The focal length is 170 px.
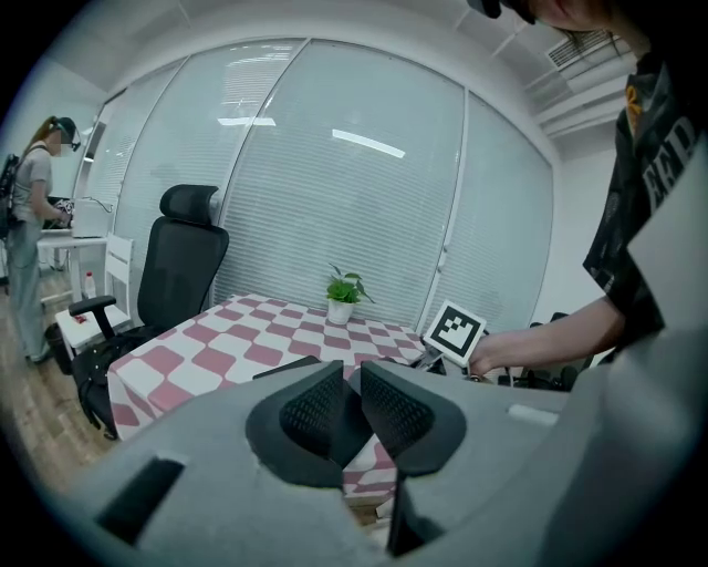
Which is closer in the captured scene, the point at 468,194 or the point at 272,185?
the point at 272,185

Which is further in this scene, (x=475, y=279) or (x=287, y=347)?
(x=475, y=279)

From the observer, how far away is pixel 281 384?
0.071 m

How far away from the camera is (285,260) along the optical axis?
0.726 meters

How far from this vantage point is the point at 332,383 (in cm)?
9.2

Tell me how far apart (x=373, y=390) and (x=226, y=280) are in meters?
0.898

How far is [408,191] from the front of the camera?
724 millimetres

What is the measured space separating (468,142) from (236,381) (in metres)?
1.421

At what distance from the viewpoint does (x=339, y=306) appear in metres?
0.620

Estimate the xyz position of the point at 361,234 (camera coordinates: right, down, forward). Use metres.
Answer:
(0.032, -0.217, 0.740)

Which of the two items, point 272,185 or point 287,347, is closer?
point 287,347

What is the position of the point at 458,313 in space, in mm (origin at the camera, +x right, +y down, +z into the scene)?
(140, 43, 201)

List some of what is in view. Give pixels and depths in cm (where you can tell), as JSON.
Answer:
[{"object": "black office chair", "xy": [183, 278]}, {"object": "dark notebook", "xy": [290, 366]}, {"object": "pink-and-white checked table", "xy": [210, 346], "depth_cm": 30.0}, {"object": "marker cube", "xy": [457, 330], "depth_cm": 19.4}, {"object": "small potted plant", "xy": [342, 296], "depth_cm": 63.4}]

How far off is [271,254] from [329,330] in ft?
1.443

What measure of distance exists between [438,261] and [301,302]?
0.702 metres

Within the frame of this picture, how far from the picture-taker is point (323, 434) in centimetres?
7.9

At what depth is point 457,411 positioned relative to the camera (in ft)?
0.144

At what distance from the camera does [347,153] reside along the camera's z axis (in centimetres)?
66.7
